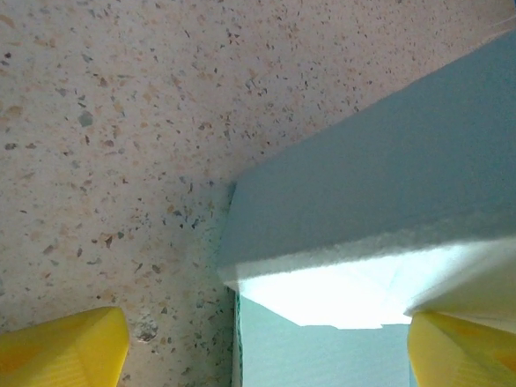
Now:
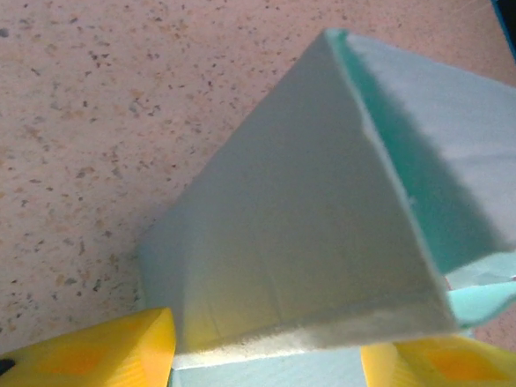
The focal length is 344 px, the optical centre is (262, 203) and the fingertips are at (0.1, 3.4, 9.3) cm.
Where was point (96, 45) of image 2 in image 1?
[232, 25]
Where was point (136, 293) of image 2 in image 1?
[220, 240]
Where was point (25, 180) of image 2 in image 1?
[163, 118]
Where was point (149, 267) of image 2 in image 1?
[236, 213]
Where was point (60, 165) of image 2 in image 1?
[189, 114]
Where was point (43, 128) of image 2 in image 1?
[183, 80]
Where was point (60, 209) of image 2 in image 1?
[182, 150]
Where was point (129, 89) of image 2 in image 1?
[248, 68]
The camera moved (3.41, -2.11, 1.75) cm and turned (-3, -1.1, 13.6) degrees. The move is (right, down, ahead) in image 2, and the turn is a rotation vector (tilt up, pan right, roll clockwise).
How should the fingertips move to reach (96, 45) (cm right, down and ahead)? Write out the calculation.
In image 1: (232, 25)
Lens distortion: small
Without the rotation = (232, 25) rotated by (3, 1.1, -13.6) degrees = (194, 14)
Disparity in x = 194 - 96 = 98 px
Pixels from centre = 194 - 262 = -68 px
Depth = (focal length * move right - pixels from centre * move ahead) / disparity = (344 * 3.41 - (-68) * 1.75) / 98 = (1173.04 - (-119)) / 98 = 1292.04 / 98 = 13.2 cm
Right of the camera = (x - centre x) * depth / focal length = (96 - 262) * 13.2 / 344 = -6.4 cm
Down from the camera = (y - centre y) * depth / focal length = (45 - 203) * 13.2 / 344 = -6.1 cm
Offset = (right, down, depth) - fingertips = (-6.4, -6.1, 13.2) - (0.1, 3.4, 9.3) = (-6.5, -9.5, 3.9) cm
If I closed now, would that point be between the fingertips? no
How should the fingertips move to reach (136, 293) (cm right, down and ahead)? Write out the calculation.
In image 1: (220, 240)
Lens distortion: small
Without the rotation = (220, 240) rotated by (3, 1.1, -13.6) degrees = (234, 230)
Disparity in x = 234 - 136 = 98 px
Pixels from centre = 234 - 262 = -28 px
Depth = (focal length * move right - pixels from centre * move ahead) / disparity = (344 * 3.41 - (-28) * 1.75) / 98 = (1173.04 - (-49)) / 98 = 1222.04 / 98 = 12.5 cm
Right of the camera = (x - centre x) * depth / focal length = (136 - 262) * 12.5 / 344 = -4.6 cm
Down from the camera = (y - centre y) * depth / focal length = (293 - 203) * 12.5 / 344 = 3.3 cm
Offset = (right, down, depth) - fingertips = (-4.6, 3.3, 12.5) - (0.1, 3.4, 9.3) = (-4.7, -0.1, 3.2) cm
If I closed now, would that point be between the fingertips? no
